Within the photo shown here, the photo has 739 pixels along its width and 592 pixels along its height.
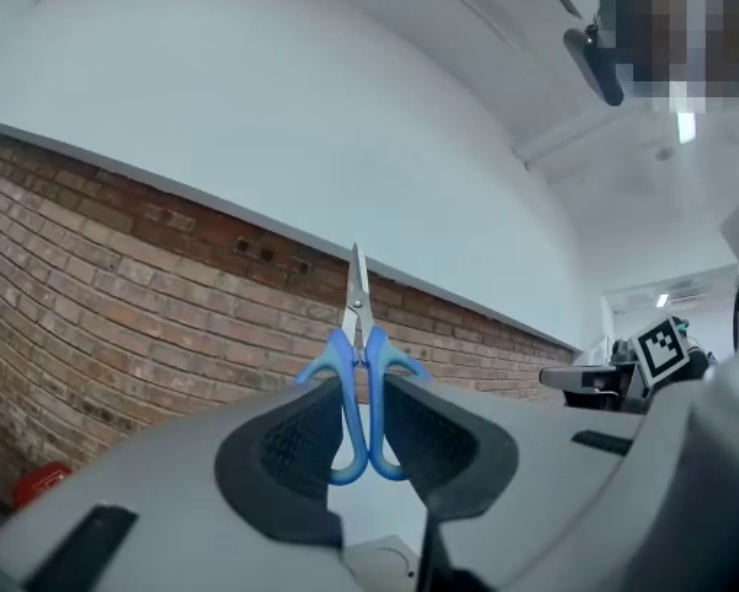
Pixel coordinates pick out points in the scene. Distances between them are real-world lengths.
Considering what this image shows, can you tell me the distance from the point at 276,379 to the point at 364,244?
47.2 centimetres

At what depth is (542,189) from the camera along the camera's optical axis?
1.756 metres

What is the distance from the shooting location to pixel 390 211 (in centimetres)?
68.2

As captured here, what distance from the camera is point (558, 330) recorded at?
4.875 ft

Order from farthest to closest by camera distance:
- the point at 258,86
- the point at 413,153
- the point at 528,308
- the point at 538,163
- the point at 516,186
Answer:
the point at 538,163 > the point at 516,186 > the point at 528,308 > the point at 413,153 > the point at 258,86

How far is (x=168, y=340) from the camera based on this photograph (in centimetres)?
46.2

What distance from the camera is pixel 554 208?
1.895 metres

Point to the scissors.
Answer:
(360, 366)

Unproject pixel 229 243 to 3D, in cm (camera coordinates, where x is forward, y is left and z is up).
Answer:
(56.2, 41.1, 15.0)

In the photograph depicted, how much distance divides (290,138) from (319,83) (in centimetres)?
34.0

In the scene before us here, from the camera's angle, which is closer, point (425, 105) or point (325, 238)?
point (325, 238)

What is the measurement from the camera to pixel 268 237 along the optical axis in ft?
2.034

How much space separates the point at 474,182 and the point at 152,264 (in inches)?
54.27

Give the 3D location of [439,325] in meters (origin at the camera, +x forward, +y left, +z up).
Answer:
(0.940, -0.305, -0.131)

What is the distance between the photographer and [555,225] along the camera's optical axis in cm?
179.3

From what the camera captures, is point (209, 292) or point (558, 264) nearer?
point (209, 292)

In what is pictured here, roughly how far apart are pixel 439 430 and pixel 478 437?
0.062 feet

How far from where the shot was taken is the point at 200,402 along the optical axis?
19.17 inches
